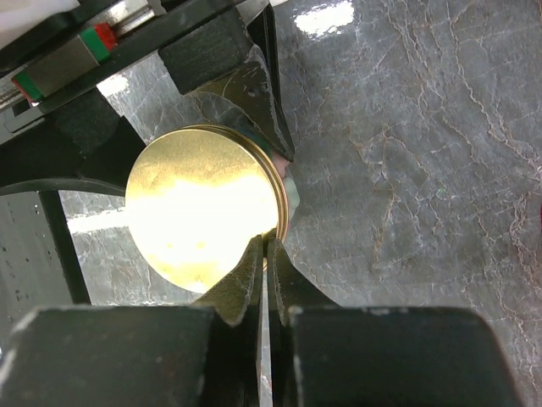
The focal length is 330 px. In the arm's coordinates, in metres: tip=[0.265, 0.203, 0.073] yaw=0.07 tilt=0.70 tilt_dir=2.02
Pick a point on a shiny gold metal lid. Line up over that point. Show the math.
Shiny gold metal lid: pixel (206, 192)
Where the gripper would land: (297, 213)
Error right in the picture ≈ -0.029 m
Error up in the picture ≈ 0.024 m
Picture right, in the arm's axes = (cos(yaw), sin(yaw)) = (cos(0.07), sin(0.07)) = (0.998, 0.070)
Picture up, in the arm's axes = (-sin(yaw), cos(yaw)) = (-0.070, 0.998)
Move = error right × picture right + error up × picture up = -0.029 × (0.998, 0.070) + 0.024 × (-0.070, 0.998) = (-0.031, 0.022) m
Target = tip + move = (0.265, 0.203) + (-0.031, 0.022) = (0.234, 0.225) m
Distance to move = √((-0.031)² + 0.022²) = 0.038 m
Lined up already (within 0.02 m)? 0.038 ≥ 0.02, so no
